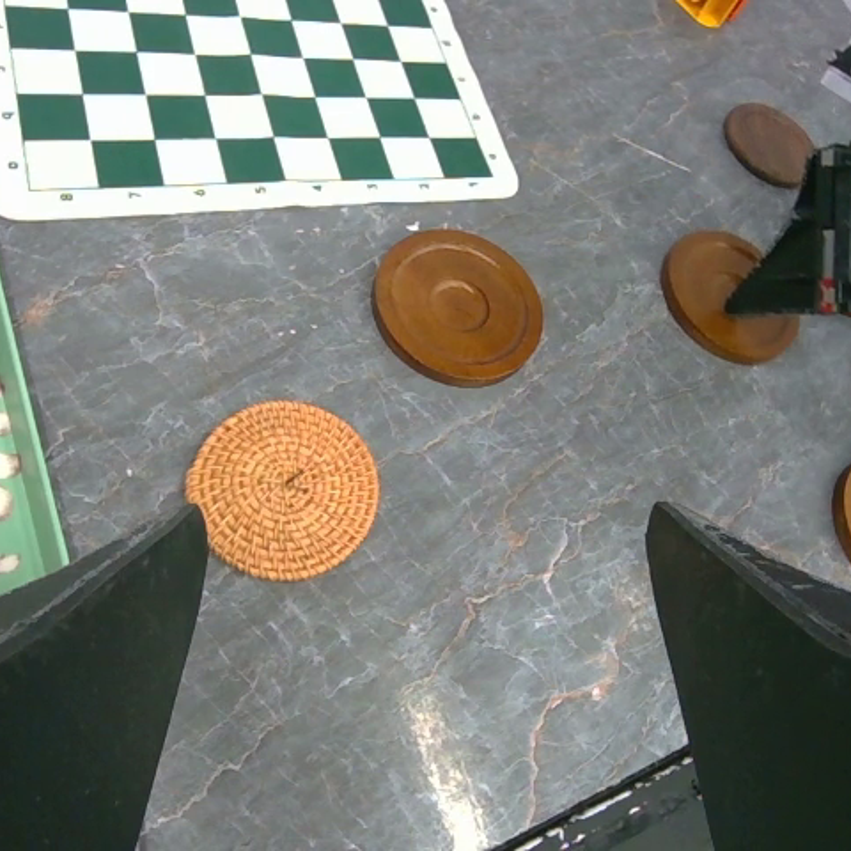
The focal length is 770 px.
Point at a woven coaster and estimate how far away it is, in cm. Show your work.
Position in the image: (284, 488)
Opposite edges: (247, 408), (325, 571)
Size in the image = √((325 − 247)² + (571 − 408)²) = 181 px
True size ≈ 9.7 cm
Depth = focal length × true size ÷ size in the image = 770 × 9.7 ÷ 181 = 41.3 cm
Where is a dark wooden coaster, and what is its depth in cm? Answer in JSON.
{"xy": [458, 305], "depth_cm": 48.0}
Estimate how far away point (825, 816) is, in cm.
8.3
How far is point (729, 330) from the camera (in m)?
0.539
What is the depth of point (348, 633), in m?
0.382
